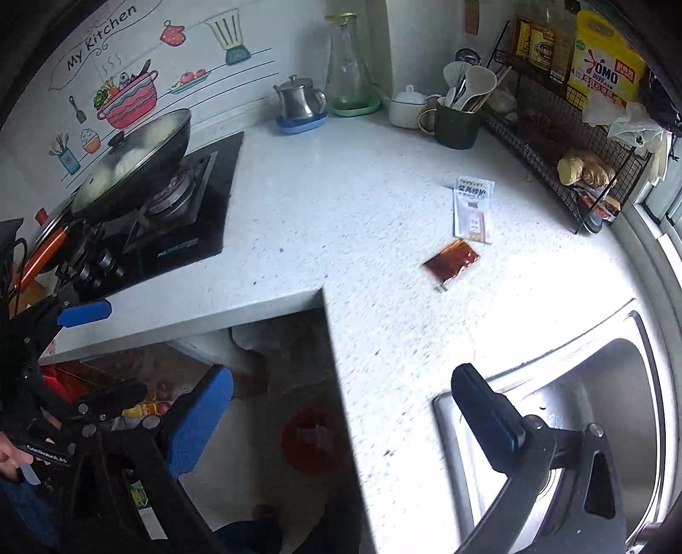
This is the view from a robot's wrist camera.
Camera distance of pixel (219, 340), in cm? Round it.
About 61 cm
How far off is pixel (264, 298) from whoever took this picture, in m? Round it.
About 0.29 m
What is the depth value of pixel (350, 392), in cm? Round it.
About 23 cm
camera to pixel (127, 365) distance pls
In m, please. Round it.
About 0.42 m
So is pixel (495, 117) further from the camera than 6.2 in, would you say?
Yes
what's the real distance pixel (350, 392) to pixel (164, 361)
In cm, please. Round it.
About 47 cm
